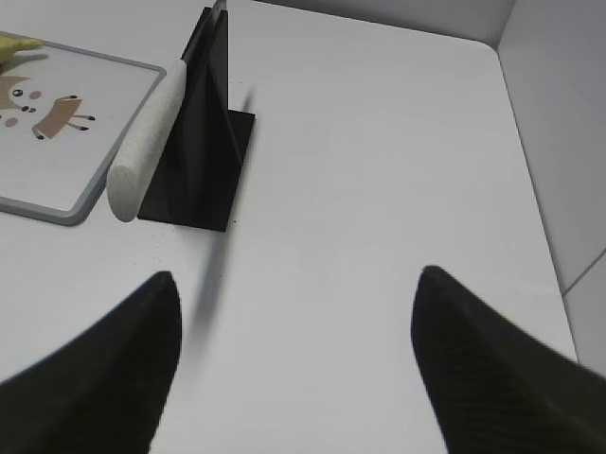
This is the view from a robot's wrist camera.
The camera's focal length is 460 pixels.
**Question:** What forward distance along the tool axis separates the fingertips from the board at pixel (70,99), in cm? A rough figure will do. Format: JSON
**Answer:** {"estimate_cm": 39}

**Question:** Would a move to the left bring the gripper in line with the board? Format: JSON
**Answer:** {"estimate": true}

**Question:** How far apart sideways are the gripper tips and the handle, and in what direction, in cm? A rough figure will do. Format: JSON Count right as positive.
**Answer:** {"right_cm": -9}

